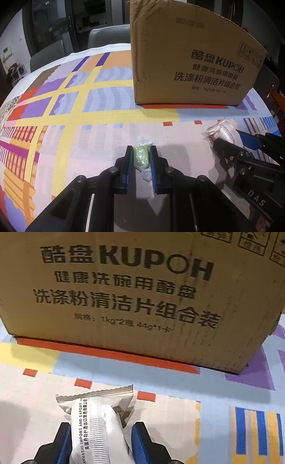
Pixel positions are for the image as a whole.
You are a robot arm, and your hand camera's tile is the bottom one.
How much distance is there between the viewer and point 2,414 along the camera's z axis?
4.77 inches

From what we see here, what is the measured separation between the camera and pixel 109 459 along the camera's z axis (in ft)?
0.30

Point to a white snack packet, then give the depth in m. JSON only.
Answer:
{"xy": [99, 443], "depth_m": 0.094}

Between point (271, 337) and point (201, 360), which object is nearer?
point (201, 360)

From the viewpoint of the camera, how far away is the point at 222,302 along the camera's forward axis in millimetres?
119

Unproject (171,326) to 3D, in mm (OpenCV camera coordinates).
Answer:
(21, -16, 141)

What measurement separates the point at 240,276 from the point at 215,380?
0.09 meters

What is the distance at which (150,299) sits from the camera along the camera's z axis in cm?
12.7

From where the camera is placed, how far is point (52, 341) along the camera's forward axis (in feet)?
0.58

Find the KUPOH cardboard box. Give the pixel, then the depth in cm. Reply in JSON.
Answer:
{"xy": [131, 281], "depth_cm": 11.8}

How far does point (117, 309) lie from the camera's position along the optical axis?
13.6cm

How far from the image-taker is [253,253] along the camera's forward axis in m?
0.09

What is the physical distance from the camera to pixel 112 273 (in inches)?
4.53

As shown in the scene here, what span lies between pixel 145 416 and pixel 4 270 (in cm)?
15.0

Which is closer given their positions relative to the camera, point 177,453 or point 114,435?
point 114,435

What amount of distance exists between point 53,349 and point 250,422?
186 mm

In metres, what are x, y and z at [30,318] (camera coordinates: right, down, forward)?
(-0.094, -0.028, 0.150)

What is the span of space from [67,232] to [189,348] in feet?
0.39
